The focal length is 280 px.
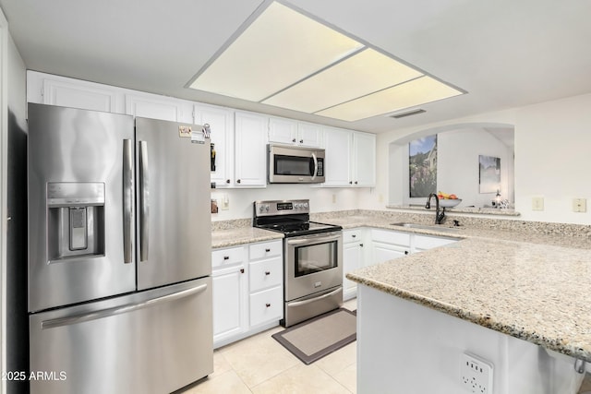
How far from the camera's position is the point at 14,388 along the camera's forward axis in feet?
4.67

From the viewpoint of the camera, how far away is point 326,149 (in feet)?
11.3

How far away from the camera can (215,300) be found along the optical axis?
2.22m

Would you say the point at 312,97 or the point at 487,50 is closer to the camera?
the point at 487,50

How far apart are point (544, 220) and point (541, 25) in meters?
1.99

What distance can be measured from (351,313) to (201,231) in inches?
73.5

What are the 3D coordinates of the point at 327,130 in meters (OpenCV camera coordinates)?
(0.39, -0.82, 3.44)

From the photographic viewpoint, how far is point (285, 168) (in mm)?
3006

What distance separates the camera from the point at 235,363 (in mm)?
2119

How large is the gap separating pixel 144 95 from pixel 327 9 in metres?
1.67

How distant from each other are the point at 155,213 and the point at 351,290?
2.37m

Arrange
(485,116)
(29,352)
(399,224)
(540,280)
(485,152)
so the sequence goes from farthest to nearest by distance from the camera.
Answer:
(485,152) > (399,224) > (485,116) > (29,352) > (540,280)

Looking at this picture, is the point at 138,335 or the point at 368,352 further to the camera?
the point at 138,335

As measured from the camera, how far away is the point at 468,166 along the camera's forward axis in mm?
5715

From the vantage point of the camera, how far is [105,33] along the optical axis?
142 centimetres

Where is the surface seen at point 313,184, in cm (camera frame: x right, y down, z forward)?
(21, -15, 331)

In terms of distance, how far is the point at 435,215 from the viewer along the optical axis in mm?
3428

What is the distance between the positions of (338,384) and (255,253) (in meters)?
1.16

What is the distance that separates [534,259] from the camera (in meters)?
1.41

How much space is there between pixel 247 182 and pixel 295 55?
1.39 metres

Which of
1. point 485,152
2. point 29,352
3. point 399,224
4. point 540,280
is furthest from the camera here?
point 485,152

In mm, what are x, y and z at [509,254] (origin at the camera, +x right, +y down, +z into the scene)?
(1183, 317, 1537)
